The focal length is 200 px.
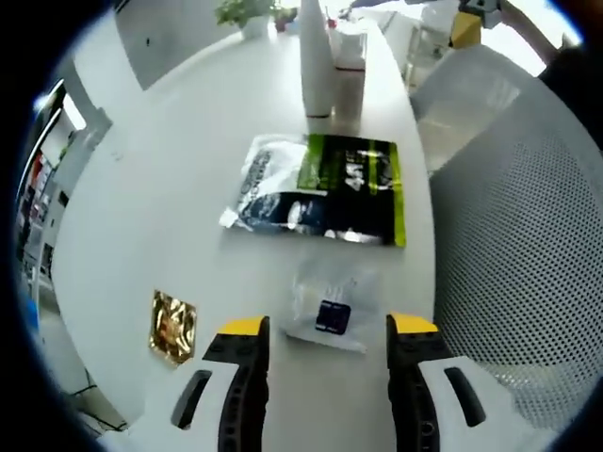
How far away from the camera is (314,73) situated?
12.8cm

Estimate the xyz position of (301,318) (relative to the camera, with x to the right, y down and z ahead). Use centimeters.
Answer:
(-1.4, 6.2, 13.3)

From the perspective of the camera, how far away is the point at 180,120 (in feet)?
0.85

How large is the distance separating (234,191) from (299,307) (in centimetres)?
12.3

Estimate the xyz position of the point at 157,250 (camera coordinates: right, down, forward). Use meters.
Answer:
(-0.173, 0.019, 0.160)

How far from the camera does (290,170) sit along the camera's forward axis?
0.594 feet

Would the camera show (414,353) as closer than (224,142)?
Yes

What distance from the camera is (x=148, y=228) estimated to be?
171mm

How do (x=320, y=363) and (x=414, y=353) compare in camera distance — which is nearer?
(x=414, y=353)

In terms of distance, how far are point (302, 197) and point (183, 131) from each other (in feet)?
0.85

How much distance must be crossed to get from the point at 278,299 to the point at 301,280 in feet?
0.07

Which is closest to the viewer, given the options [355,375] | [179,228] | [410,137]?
[355,375]

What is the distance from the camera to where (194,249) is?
15.8 cm

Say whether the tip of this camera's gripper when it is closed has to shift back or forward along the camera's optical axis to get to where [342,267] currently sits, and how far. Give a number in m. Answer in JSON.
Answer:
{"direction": "forward", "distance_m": 0.022}

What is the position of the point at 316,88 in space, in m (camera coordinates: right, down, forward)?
(-0.004, -0.125, 0.143)

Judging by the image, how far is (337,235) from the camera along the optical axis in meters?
0.15

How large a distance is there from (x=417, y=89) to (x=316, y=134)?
0.673 ft

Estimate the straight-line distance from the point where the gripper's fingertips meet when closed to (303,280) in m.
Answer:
0.03

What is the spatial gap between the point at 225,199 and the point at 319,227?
9.7cm

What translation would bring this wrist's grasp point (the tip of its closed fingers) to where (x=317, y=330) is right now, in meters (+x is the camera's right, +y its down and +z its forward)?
(0.000, 0.019, 0.005)

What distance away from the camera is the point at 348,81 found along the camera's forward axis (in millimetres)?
140

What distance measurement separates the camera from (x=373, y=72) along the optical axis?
0.28m

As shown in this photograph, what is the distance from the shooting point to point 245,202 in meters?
0.17

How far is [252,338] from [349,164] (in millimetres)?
164

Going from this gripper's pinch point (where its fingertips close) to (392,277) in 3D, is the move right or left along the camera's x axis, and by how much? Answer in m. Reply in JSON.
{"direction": "right", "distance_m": 0.057}

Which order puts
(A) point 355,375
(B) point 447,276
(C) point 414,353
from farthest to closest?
1. (B) point 447,276
2. (A) point 355,375
3. (C) point 414,353

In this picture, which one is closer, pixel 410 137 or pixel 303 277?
pixel 303 277
